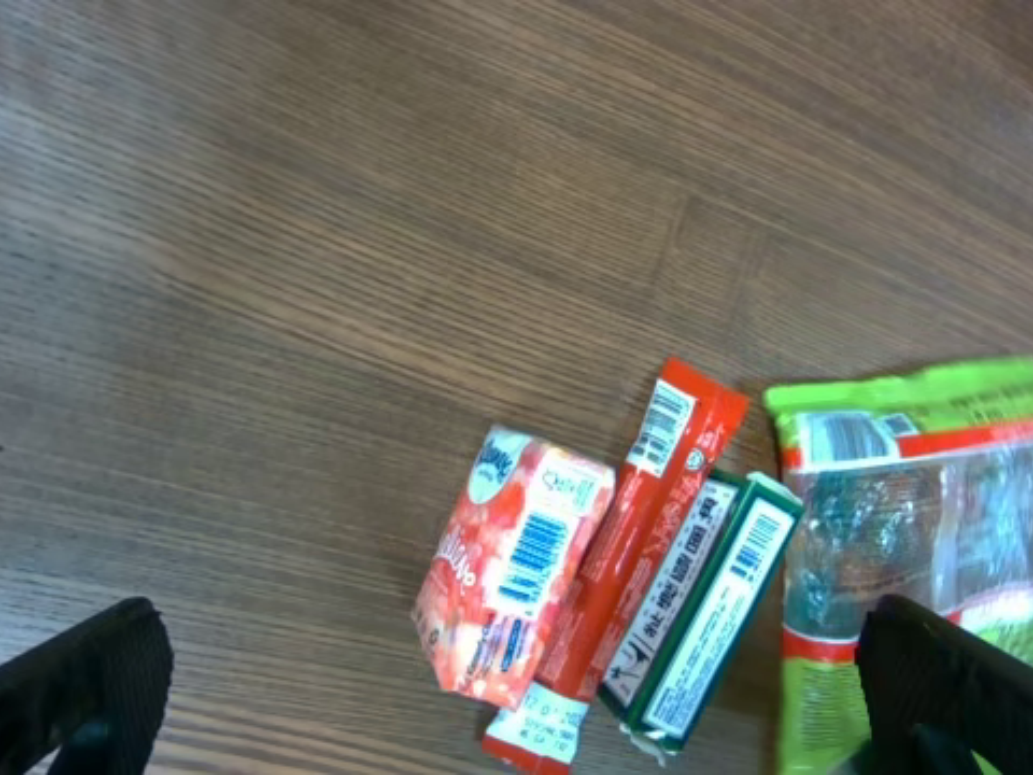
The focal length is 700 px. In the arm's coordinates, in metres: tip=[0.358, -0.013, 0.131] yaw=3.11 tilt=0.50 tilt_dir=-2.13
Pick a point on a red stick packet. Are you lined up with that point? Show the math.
Red stick packet: pixel (696, 412)
Spot straight below the gripper: (401, 475)
Gap right in the image ≈ 0.104 m
Gap up in the image ≈ 0.021 m
Image right, in the arm's axes = (cos(yaw), sin(yaw)) = (cos(3.11), sin(3.11)) = (-1.000, 0.032)
Image up, in the arm's axes = (-sin(yaw), cos(yaw)) = (-0.032, -1.000)
Move = gap right × image right + gap up × image up = 0.104 × (-1.000, 0.032) + 0.021 × (-0.032, -1.000) = (-0.105, -0.018) m
Goal = tip + move = (0.358, -0.013) + (-0.105, -0.018) = (0.253, -0.031) m
Distance to move = √((-0.105)² + (-0.018)²) = 0.107 m
Lined up (within 0.02 m)? 0.107 ≥ 0.02, so no
